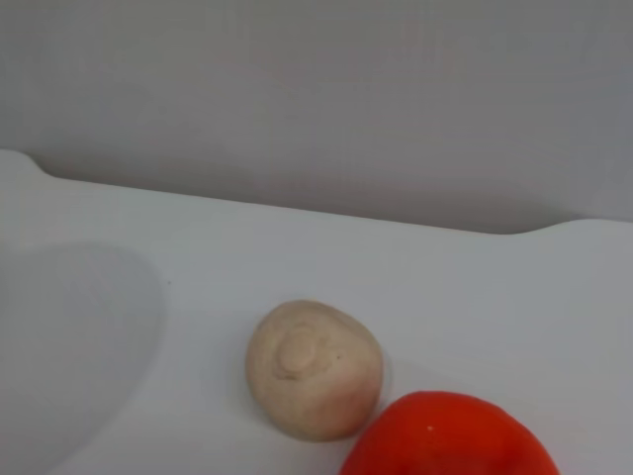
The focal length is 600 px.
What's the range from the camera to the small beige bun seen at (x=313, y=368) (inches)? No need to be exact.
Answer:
10 inches.
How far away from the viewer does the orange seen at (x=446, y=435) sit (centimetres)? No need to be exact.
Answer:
22 centimetres.
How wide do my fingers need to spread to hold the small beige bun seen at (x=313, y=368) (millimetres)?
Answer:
62 millimetres.
